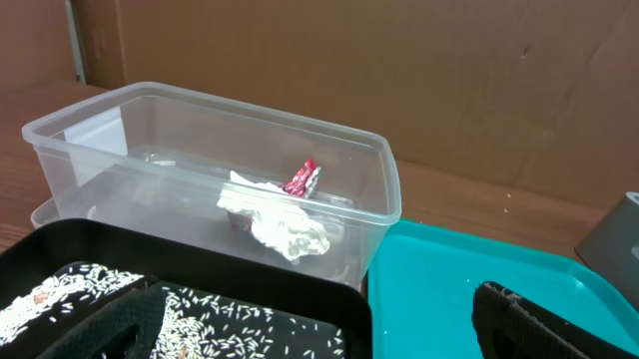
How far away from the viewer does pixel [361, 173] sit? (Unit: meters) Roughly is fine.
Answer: I'd say 0.42 m.
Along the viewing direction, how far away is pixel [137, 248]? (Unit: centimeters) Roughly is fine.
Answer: Approximately 27 cm.
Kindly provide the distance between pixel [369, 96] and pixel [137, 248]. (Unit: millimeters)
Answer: It comes to 444 mm.
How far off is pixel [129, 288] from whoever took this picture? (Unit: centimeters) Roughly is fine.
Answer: The depth is 8 cm.
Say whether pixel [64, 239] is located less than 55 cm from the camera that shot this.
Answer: Yep.
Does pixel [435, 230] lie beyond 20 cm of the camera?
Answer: Yep.
